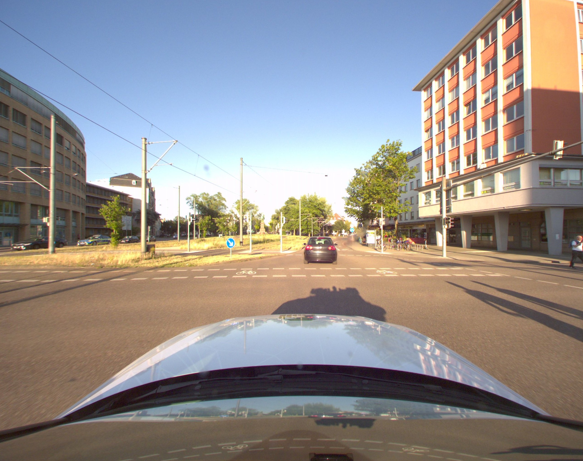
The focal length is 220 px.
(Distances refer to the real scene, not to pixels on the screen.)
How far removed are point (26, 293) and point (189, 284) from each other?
3.94 metres

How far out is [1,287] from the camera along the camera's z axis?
21.5 feet

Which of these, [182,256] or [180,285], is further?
[182,256]

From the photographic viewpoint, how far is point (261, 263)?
37.8 feet

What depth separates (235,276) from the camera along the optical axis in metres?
7.82

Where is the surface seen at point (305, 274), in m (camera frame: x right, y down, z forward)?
(0.54, 1.61, 8.30)

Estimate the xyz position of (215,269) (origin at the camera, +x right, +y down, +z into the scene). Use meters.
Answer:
(-3.24, 1.66, 9.49)

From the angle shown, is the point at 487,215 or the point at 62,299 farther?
the point at 487,215

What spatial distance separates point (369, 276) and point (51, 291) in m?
9.56

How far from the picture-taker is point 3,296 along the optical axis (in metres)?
5.59

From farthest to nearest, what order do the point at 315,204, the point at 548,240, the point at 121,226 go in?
1. the point at 315,204
2. the point at 121,226
3. the point at 548,240

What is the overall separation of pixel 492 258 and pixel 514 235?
47.5 feet

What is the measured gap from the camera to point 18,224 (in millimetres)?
34425

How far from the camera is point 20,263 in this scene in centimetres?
1119

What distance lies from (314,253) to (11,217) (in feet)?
166

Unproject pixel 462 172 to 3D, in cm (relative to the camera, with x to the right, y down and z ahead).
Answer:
(1918, -639, 2443)

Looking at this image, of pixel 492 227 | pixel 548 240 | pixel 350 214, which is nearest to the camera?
pixel 548 240

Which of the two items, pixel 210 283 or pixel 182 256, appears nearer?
pixel 210 283

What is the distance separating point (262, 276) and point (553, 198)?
25.0 meters

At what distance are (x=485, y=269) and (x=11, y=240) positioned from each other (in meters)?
58.5

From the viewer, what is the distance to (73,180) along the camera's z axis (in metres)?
49.0

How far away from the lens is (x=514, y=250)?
21.6 metres

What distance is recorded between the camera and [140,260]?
40.9 ft
